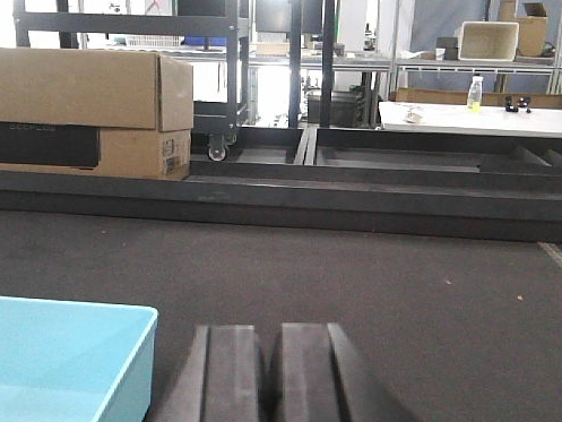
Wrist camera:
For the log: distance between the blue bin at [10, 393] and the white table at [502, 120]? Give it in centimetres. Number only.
199.3
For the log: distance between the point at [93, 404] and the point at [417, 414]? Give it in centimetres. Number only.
31.7
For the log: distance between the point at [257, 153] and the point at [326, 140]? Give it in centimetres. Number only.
23.5
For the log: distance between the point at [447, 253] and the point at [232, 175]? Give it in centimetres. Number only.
55.5
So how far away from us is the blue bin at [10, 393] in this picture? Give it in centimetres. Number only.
55.6
